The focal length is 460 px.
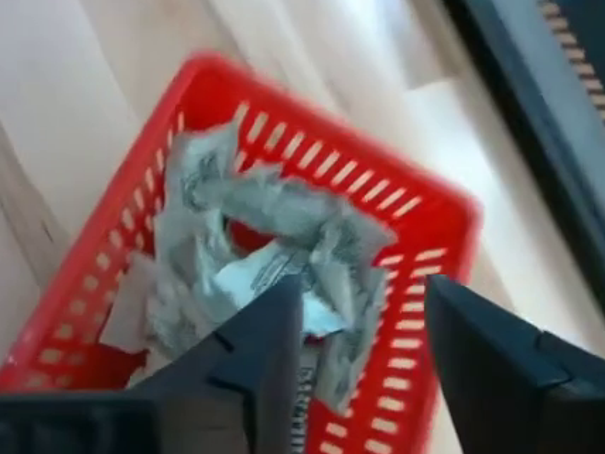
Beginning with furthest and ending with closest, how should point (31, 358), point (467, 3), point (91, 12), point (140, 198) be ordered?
point (467, 3), point (91, 12), point (140, 198), point (31, 358)

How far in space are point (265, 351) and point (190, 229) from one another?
3.56 inches

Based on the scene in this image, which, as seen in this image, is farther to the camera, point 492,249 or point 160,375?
point 492,249

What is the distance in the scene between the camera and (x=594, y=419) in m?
0.049

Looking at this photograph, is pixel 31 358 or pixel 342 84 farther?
pixel 342 84

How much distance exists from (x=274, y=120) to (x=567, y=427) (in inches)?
4.93

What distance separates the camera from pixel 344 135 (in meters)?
0.152

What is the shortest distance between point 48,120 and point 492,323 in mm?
173

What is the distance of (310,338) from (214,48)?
5.25 inches

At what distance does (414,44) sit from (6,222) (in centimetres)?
20.8

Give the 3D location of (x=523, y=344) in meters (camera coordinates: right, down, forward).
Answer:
(0.034, 0.018, 0.069)

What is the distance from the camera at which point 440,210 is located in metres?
0.166

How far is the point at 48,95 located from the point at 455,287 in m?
0.167

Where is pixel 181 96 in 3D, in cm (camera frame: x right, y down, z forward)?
(-3.5, -3.8, 13.7)

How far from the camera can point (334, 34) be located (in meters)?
0.231

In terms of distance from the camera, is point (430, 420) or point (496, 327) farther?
point (430, 420)

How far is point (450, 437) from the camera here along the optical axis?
199 mm

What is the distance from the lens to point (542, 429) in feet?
0.193

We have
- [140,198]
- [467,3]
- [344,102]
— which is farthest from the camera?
[467,3]

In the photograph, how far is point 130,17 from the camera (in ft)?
0.651

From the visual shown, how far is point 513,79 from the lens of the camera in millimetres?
242

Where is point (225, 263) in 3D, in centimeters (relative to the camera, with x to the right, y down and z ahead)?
(-2.4, 1.2, 15.0)

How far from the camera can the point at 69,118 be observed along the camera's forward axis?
0.181 metres
